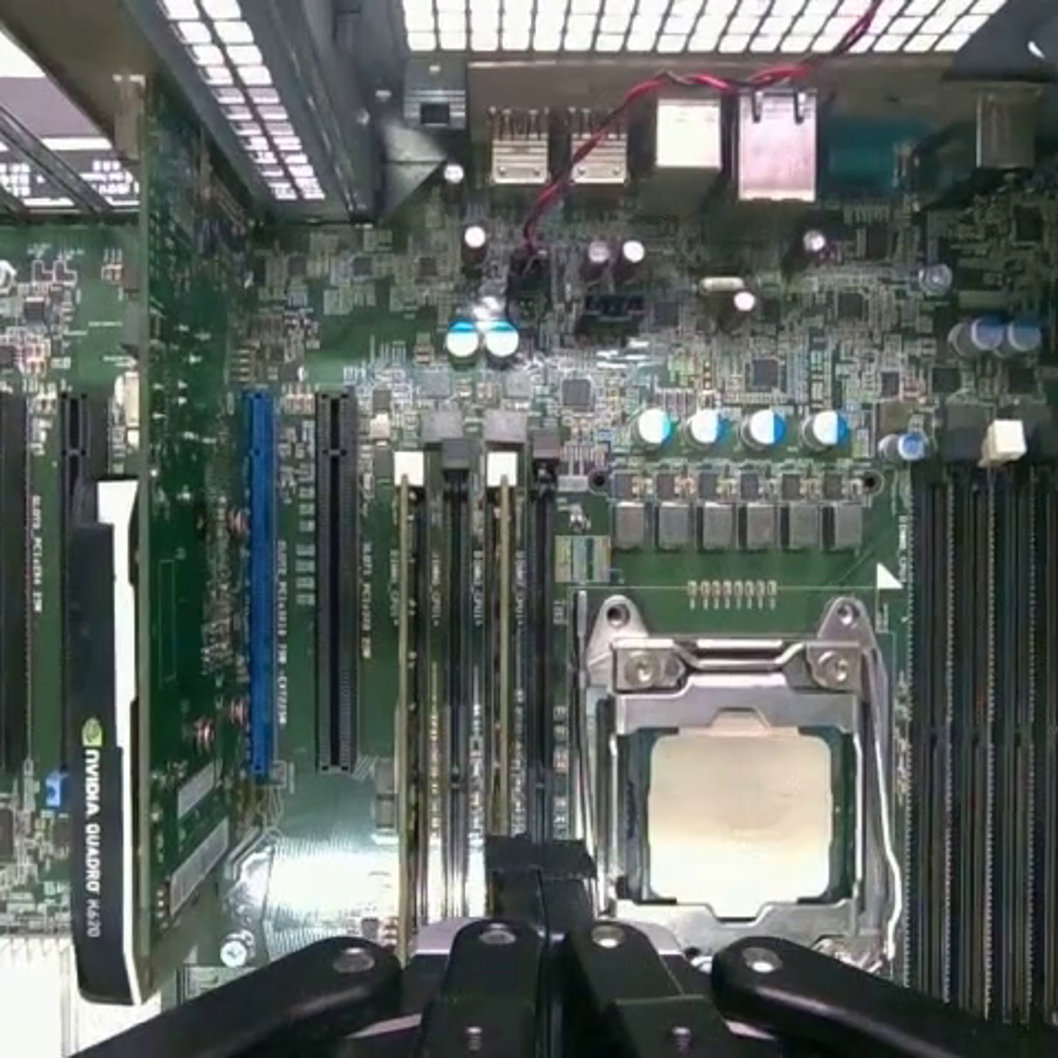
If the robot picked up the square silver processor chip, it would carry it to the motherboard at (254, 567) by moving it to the left in the frame.
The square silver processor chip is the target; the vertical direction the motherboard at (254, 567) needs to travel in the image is down.
